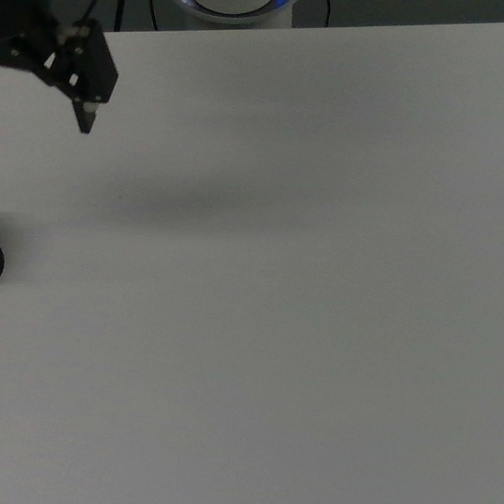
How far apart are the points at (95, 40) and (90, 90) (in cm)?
4.1
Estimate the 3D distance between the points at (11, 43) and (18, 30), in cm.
3.4
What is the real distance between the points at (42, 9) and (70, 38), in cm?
2.6
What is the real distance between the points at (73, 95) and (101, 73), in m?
0.035
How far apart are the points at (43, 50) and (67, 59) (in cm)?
3.1
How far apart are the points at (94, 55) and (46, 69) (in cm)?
4.0
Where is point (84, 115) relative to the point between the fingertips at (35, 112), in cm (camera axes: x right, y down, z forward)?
4.7, 0.9, -2.5
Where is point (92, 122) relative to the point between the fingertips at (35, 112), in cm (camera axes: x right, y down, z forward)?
5.1, 1.2, -1.4
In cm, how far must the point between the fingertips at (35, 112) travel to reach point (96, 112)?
5.8
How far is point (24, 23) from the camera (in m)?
0.575
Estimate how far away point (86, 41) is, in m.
0.600
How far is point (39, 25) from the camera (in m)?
0.590
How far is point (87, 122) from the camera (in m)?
0.682
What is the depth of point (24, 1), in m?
0.563
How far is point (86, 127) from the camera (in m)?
0.682
